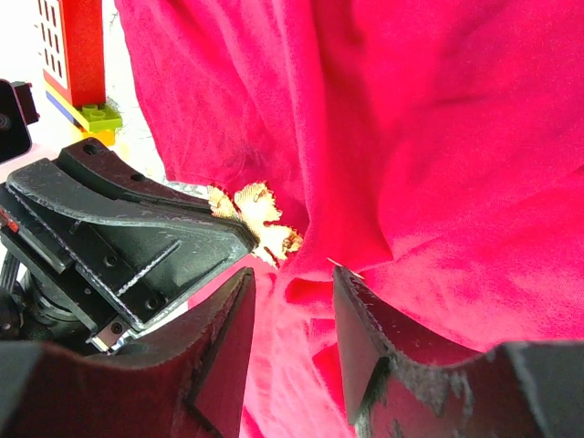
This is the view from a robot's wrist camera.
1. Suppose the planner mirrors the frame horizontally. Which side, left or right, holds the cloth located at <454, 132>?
left
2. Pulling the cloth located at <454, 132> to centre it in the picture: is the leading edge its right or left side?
left
